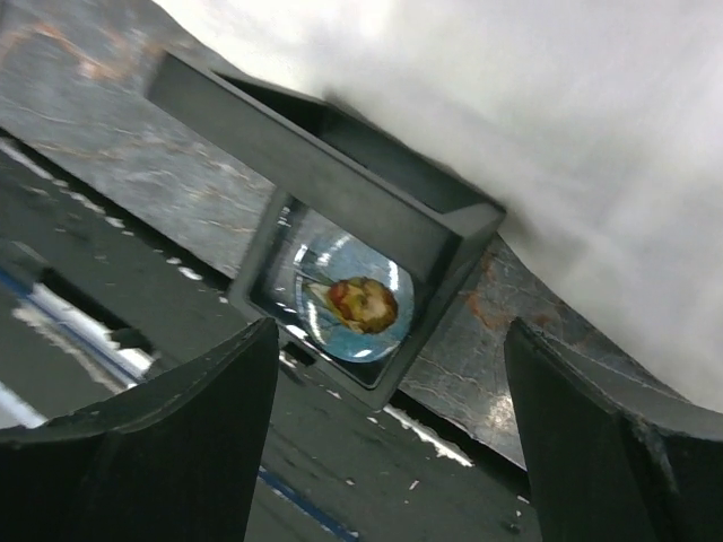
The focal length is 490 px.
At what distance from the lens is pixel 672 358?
0.134 metres

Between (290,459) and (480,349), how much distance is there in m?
0.091

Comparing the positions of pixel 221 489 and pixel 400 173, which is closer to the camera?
pixel 221 489

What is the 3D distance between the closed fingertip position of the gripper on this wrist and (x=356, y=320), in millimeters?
12

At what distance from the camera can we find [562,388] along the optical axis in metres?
0.095

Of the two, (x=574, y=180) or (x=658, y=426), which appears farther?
(x=574, y=180)

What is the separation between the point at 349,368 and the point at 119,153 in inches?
4.97

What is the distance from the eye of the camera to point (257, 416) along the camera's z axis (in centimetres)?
12.6

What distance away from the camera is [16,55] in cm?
21.1

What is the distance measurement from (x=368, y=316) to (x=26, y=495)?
0.106 m

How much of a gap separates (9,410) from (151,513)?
0.235 metres

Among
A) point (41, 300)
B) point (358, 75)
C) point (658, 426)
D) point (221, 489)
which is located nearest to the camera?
point (658, 426)

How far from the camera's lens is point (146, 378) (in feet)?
0.714

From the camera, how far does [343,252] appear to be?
6.14 inches

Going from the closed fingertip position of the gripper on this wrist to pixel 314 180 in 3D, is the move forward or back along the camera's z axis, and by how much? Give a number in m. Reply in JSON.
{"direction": "back", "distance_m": 0.059}

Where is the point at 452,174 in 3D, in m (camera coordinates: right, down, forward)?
(0.028, -0.029, 0.147)

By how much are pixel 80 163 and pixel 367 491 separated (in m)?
0.176

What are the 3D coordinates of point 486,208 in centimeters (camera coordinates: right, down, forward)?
(3.4, -1.7, 13.1)

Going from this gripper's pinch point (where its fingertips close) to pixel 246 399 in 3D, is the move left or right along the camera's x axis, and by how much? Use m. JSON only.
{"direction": "left", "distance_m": 0.036}

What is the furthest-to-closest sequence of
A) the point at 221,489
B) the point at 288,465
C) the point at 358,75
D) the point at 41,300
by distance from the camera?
the point at 41,300, the point at 288,465, the point at 358,75, the point at 221,489

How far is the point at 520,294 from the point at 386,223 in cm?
7.8

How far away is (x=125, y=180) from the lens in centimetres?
20.2

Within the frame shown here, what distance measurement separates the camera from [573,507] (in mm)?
89

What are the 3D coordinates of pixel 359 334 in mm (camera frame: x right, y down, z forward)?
(0, 20, 155)

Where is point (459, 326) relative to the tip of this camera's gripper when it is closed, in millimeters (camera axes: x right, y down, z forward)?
(23, 1, 9)

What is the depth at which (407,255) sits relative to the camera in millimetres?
86

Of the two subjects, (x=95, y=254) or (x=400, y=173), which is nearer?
(x=400, y=173)
